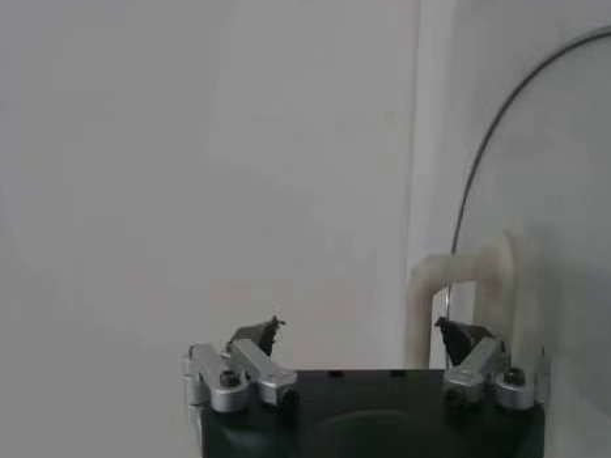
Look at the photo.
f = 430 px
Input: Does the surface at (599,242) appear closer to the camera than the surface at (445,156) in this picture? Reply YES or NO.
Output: YES
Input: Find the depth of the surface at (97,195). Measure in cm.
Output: 46.2 centimeters
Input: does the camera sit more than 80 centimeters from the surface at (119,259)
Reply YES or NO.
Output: NO
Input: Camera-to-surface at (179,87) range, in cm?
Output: 46.1 centimeters
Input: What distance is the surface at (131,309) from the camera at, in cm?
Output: 48.1 centimeters
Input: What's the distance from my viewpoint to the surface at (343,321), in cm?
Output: 50.8 centimeters
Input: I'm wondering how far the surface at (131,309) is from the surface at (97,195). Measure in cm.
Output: 12.6 centimeters
